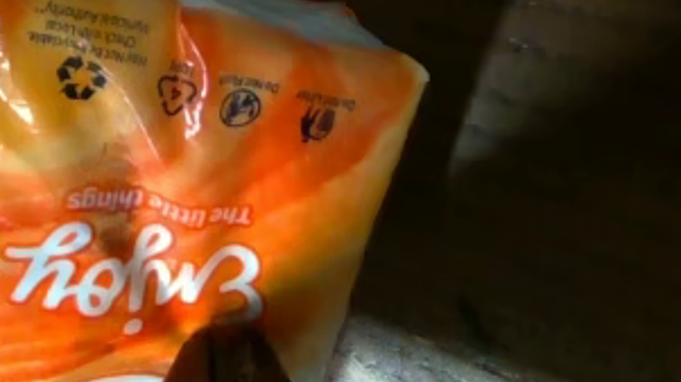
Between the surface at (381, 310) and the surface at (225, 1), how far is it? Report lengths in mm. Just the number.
50
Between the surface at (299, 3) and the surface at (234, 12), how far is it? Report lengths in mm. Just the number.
17
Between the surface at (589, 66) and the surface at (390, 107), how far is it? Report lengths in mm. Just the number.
25
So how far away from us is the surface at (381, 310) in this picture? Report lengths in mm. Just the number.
106
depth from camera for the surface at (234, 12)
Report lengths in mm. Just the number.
74
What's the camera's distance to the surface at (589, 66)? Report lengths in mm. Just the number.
88
